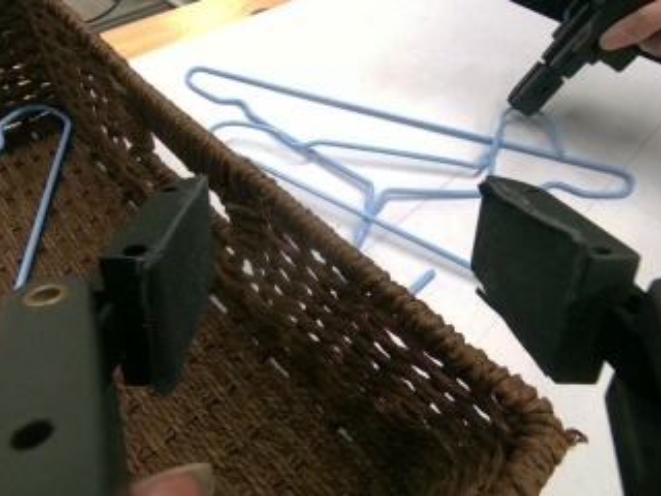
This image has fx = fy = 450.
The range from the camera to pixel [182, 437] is 0.218 metres.
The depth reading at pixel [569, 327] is 0.083 metres.
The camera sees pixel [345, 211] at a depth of 0.327 metres.
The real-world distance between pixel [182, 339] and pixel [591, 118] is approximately 0.463 metres.
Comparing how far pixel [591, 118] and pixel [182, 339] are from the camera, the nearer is pixel [182, 339].
